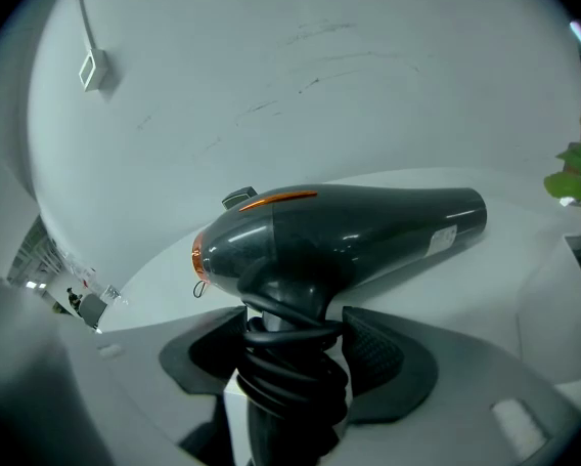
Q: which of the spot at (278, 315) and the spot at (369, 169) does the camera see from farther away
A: The spot at (369, 169)
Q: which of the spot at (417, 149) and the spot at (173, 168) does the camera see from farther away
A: The spot at (173, 168)
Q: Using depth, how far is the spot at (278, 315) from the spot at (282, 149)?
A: 28.3 centimetres
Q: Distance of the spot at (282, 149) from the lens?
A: 27.6 centimetres
